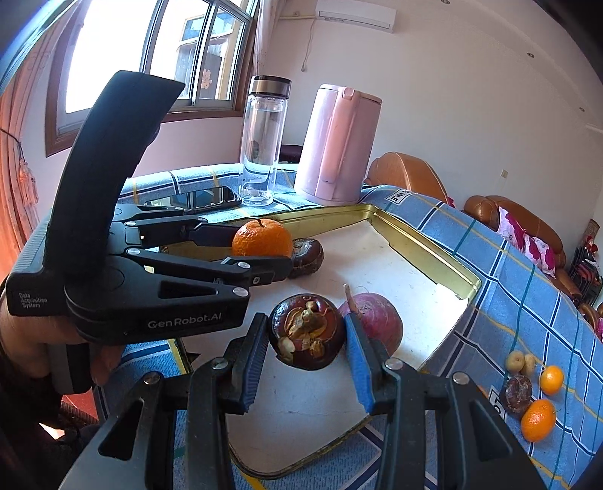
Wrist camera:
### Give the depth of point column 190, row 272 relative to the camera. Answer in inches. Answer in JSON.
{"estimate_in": 4.1}

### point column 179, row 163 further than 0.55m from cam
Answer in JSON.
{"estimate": true}

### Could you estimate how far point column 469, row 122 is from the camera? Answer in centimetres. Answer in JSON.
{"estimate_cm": 168.2}

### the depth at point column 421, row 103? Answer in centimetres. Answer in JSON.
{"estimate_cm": 174.6}

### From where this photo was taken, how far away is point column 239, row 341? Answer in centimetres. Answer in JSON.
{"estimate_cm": 9.4}

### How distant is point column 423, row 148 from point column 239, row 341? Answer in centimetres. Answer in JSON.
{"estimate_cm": 261.0}

